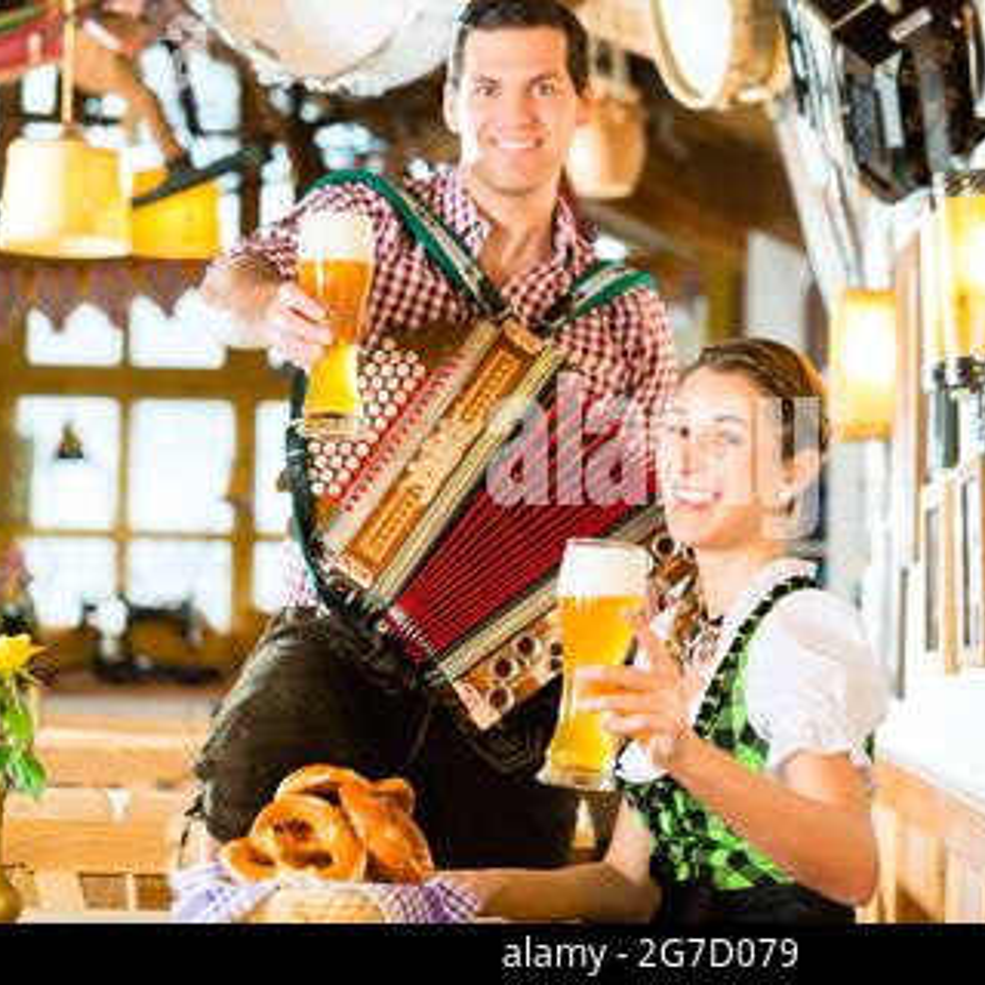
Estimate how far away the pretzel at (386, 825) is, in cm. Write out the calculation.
Edge pixels: (370, 782), (402, 882)
Physical size ≈ 9.1 cm
Size in pixels = √((402 − 370)² + (882 − 782)²) = 105 px
Focal length ≈ 2620 px
Distance from the camera = focal length × physical size / size in pixels = 2620 × 9.1 / 105 = 227.1 cm
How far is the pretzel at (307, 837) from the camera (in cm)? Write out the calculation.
Edge pixels: (247, 836), (365, 850)
Physical size ≈ 10.2 cm
Size in pixels = √((365 − 247)² + (850 − 836)²) = 119 px
Distance from the camera = focal length × physical size / size in pixels = 2620 × 10.2 / 119 = 224.6 cm
